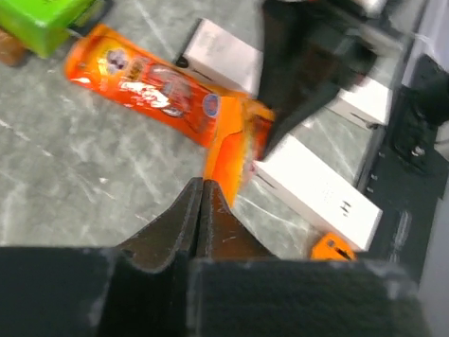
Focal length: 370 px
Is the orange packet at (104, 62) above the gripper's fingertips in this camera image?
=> yes
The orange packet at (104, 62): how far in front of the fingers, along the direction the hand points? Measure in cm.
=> around 21.3 cm
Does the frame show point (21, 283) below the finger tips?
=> yes
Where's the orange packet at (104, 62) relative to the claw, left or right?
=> left
